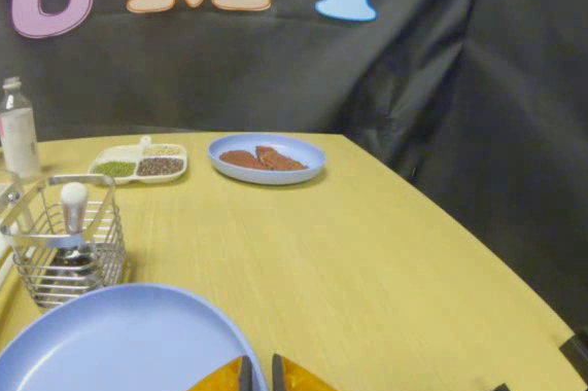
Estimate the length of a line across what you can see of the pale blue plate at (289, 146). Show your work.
True span: about 20.0 cm
Opposite edges: (207, 153), (323, 165)
Span in the image = sqrt((323 - 207)^2 + (165 - 153)^2) = 117 px
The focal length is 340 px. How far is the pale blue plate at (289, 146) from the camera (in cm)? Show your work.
Depth = focal length * true span / span in the image = 340 * 20.0 / 117 = 58.1 cm
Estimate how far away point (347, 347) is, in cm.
25.4
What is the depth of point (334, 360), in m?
0.242
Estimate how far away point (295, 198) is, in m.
0.475
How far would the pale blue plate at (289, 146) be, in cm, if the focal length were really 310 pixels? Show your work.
Depth = focal length * true span / span in the image = 310 * 20.0 / 117 = 53.0 cm
